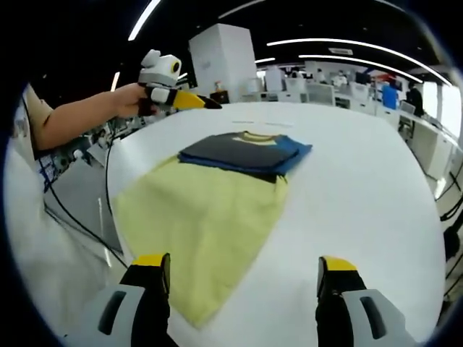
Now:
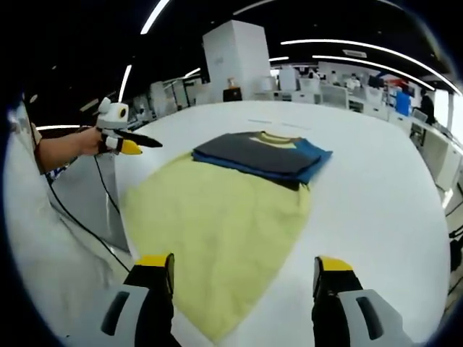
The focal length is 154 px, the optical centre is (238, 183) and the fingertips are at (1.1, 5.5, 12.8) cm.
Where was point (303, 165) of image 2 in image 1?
[281, 158]
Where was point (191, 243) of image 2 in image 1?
[176, 238]
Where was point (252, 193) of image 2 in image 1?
[232, 188]
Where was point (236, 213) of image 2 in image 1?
[217, 207]
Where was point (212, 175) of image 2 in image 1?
[196, 174]
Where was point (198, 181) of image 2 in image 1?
[183, 180]
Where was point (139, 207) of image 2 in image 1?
[130, 209]
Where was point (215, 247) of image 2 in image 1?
[198, 240]
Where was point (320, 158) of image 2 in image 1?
[299, 152]
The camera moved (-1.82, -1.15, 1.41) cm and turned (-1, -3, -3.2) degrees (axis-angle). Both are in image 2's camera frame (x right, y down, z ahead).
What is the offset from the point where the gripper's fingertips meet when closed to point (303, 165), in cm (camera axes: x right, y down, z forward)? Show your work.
In image 1: (281, 158)
Lens distortion: too large to triangulate
Depth by eye ≈ 25.3 cm
Right of the camera ≈ 11.5 cm
Down from the camera ≈ -3.3 cm
From the fingertips = (right, down, depth) − fingertips = (11.5, -3.3, 25.3) − (1.1, 5.5, 12.8) = (10.4, -8.8, 12.5) cm
Is that point where the fingertips would close? no
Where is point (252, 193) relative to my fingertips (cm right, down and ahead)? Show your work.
In image 1: (232, 188)
Lens distortion: small
Corrected for the turn = (232, 188) rotated by (1, 3, 3.2) degrees = (240, 185)
Disparity in x = 240 − 252 = -12 px
Pixels from centre = 240 − 238 = 2 px
Depth = (focal length × move right − pixels from centre × move ahead) / disparity = (154 × (-1.82) − 2 × 1.41) / (-12) = (-280.28 − 2.82) / (-12) = -283.1 / (-12) = 23.6 cm
Right of the camera = (x − centre x) × depth / focal length = (252 − 238) × 23.6 / 154 = 2.1 cm
Down from the camera = (y − centre y) × depth / focal length = (193 − 183) × 23.6 / 154 = 1.5 cm
From the fingertips = (right, down, depth) − fingertips = (2.1, 1.5, 23.6) − (1.1, 5.5, 12.8) = (1.0, -4.0, 10.8) cm
Is that point where the fingertips would close? no
